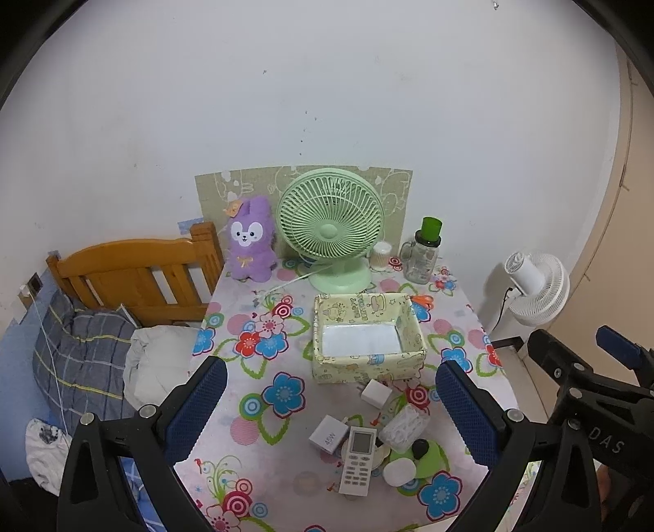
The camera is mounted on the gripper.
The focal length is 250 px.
What is the range offset of the spot at pixel 169,126 behind the spot at pixel 413,436? Give it in mm. Number only. 97
What is the range offset of the spot at pixel 513,370 behind the empty box at 368,339? Give it in mm. Number only. 670
What is the range offset of the spot at pixel 202,240 behind the spot at pixel 417,438? Give it in mm. Number only. 285
Roughly how far is the spot at pixel 169,126 from the empty box at 368,339 in the actual scene? Give it in mm. Number only. 740
Please tell me the depth of the spot at pixel 294,483 as seen from the camera. Give it in mm. Number only. 314
Please estimate how far the spot at pixel 513,370 lies from the spot at pixel 275,469. Give it in mm. Number only. 1541
What's the camera's distance to the spot at pixel 275,469? Give it in mm. Number only. 331
